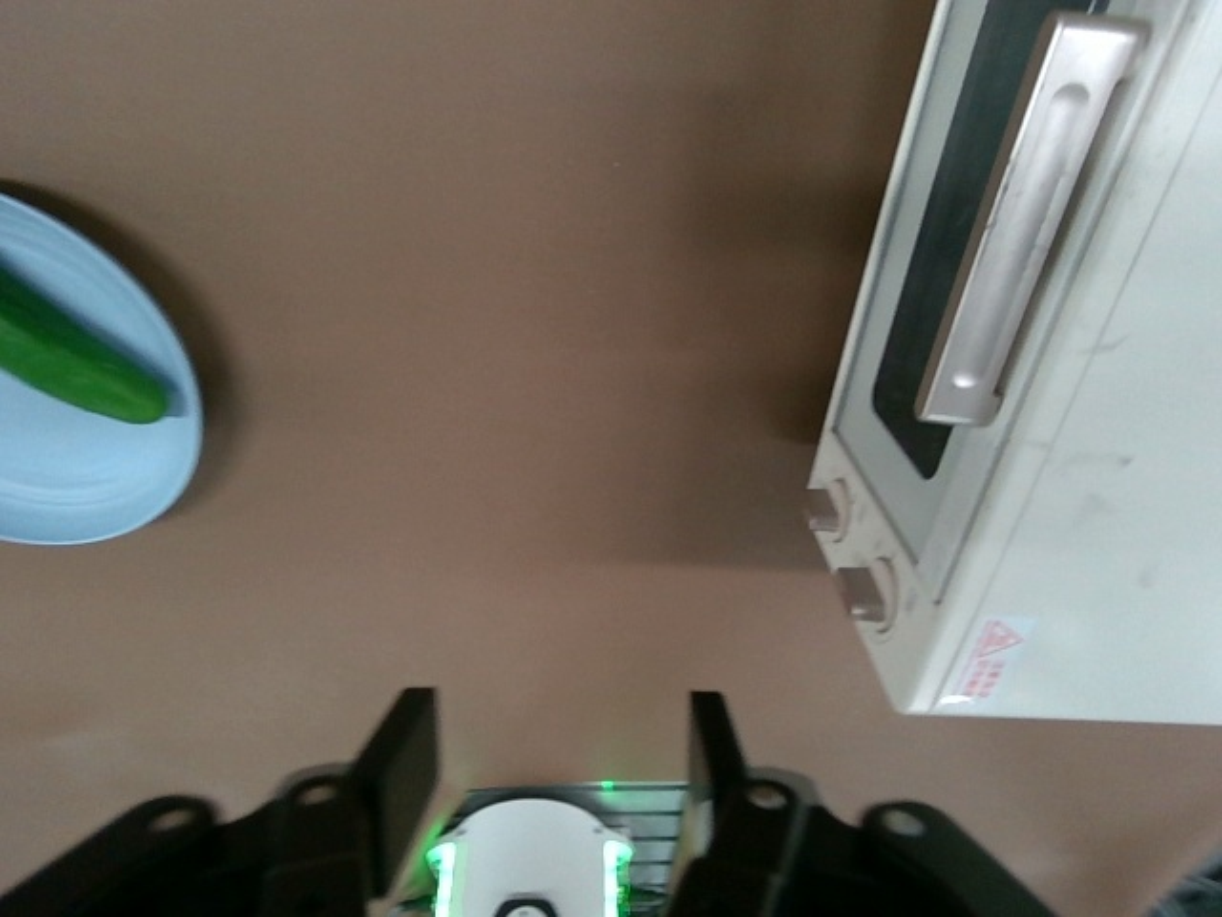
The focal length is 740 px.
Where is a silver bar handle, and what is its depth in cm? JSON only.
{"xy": [1083, 56], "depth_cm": 21.6}
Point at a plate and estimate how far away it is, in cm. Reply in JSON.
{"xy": [86, 476], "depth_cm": 46.7}
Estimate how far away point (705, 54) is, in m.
0.378
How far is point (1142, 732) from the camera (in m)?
0.683
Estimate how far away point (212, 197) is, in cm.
39.4
